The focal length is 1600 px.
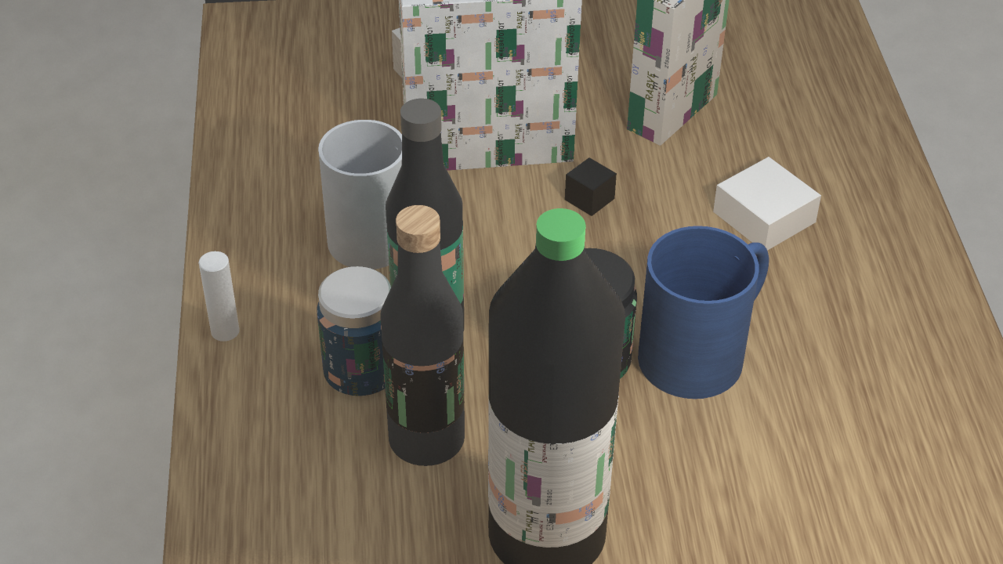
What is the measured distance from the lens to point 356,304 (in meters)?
1.227

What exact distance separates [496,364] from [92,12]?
213.3 cm

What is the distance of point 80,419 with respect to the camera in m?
2.261

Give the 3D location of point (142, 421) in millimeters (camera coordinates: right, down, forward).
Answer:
(-507, 196, 2260)

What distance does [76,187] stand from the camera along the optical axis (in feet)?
8.562

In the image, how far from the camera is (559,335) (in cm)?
99.3

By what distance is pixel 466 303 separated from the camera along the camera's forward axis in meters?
1.362

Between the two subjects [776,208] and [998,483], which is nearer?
[998,483]

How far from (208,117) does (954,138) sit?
1.579 metres

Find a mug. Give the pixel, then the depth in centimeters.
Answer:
[359, 193], 132.7 centimeters

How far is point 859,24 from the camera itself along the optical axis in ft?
5.415

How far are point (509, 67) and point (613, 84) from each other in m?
0.199

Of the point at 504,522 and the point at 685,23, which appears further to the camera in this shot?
the point at 685,23

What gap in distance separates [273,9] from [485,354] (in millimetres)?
533

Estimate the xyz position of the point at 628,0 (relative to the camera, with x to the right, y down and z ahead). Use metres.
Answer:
(0.134, -0.295, 1.678)

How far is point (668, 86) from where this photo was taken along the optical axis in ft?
4.800

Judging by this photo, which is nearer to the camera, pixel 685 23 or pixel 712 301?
pixel 712 301

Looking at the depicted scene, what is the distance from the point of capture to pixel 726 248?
4.180 feet

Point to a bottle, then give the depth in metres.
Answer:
[422, 347], 1.142 metres
